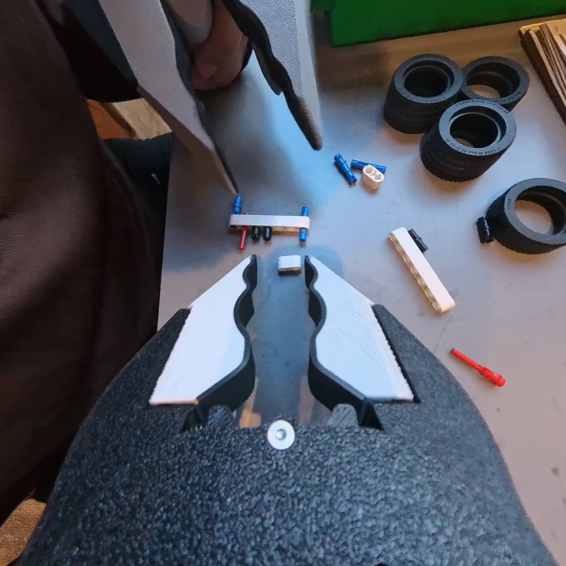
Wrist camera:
(1) The surface at <62, 457> or the loose white beam @ <421, 271>, which one's closer?
Solution: Of the loose white beam @ <421, 271> and the surface at <62, 457>, the camera is closer to the loose white beam @ <421, 271>.
(2) How far back from the lens is the red axle pin @ <478, 367>?
Solution: By my estimate, the red axle pin @ <478, 367> is 12.6 cm from the camera.
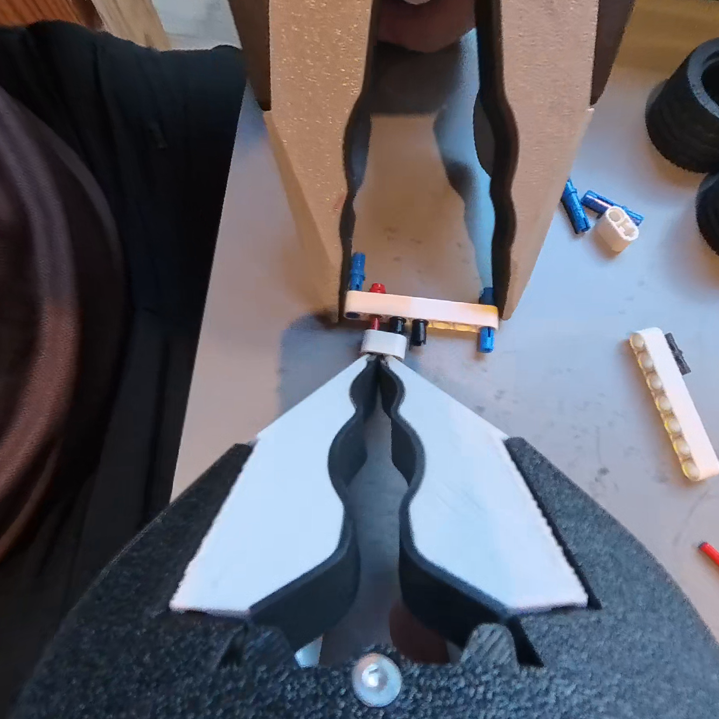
(3) The surface at <167, 23> or the surface at <378, 231>, which one's closer?
Solution: Of the surface at <378, 231> and the surface at <167, 23>, the camera is closer to the surface at <378, 231>.
(4) How far back from the lens is the red pin @ <376, 289>?
Solution: By my estimate, the red pin @ <376, 289> is 15.9 cm from the camera.
